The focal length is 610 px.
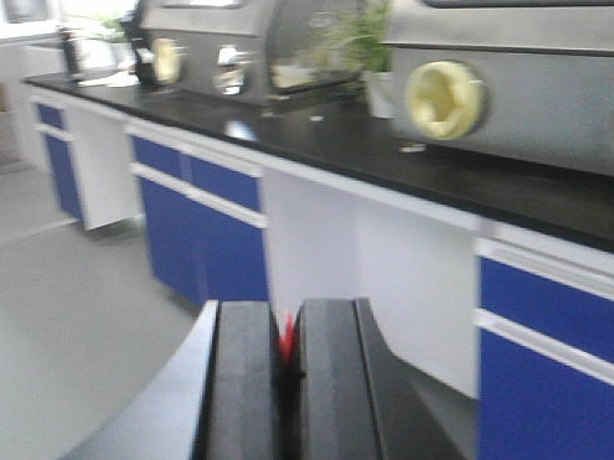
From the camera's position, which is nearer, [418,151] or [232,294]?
[418,151]

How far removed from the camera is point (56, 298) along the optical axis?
2.356 m

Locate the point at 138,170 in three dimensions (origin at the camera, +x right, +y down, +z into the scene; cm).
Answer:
(-59.3, -20.9, 212.7)

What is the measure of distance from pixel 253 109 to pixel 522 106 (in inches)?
35.90

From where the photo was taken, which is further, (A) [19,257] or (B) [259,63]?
(A) [19,257]

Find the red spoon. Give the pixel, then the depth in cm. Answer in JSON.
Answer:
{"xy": [285, 344], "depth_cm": 11.0}

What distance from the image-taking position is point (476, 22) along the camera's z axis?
1080 millimetres

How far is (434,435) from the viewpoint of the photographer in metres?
0.083

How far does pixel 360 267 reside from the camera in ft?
6.128

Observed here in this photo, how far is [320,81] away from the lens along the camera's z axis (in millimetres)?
1806

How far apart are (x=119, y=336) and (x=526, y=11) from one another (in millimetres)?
1622

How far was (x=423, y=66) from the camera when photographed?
1.188 meters

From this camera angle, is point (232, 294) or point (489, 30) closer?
point (489, 30)

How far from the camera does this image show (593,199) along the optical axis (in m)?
0.994

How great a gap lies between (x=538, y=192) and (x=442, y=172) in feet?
0.624

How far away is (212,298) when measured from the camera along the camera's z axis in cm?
191.5

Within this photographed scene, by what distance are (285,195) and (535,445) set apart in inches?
31.98

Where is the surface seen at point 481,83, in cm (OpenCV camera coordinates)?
(31.6, -26.5, 110.6)
